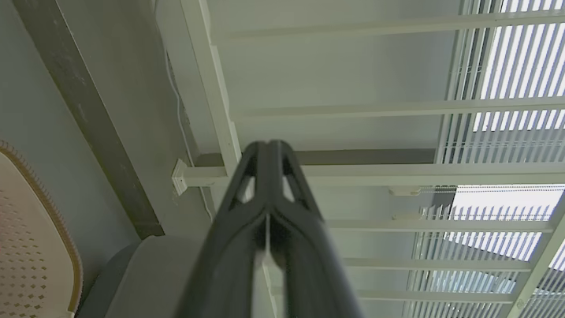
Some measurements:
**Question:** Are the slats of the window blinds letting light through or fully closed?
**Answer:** Letting light through

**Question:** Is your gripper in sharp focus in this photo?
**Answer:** No, the gripper looks blurry compared with the room behind it.

**Question:** Need depth of the spot at <25, 301> from the camera. Use millimeters. Just the number.
**Answer:** 508

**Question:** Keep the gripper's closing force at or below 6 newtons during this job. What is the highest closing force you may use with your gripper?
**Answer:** The highest closing force I may use is 6 newtons.

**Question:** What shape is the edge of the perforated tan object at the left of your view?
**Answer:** Its edge is curved and rounded.

